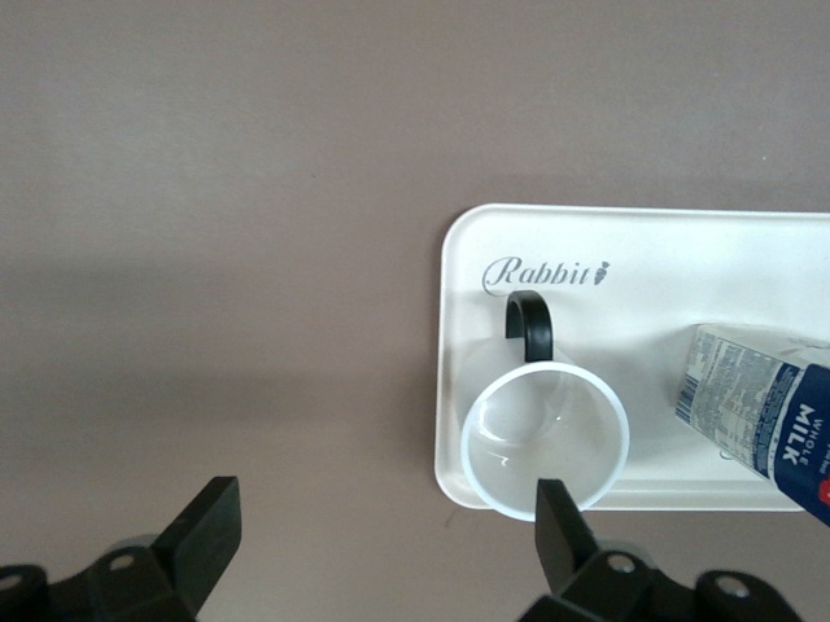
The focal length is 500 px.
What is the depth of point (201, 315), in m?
0.35
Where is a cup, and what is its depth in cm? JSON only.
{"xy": [542, 417], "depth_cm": 36.8}
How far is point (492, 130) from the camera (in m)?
0.33
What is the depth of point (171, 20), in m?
0.31
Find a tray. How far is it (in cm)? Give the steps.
Pixel: (627, 277)
Opposite edges: (628, 508), (637, 209)
Span in the image = √((637 - 628)² + (508 - 209)²) = 299 px
True span ≈ 22.3 cm
Distance from the camera = focal length × true span / span in the image = 500 × 22.3 / 299 = 37.3 cm
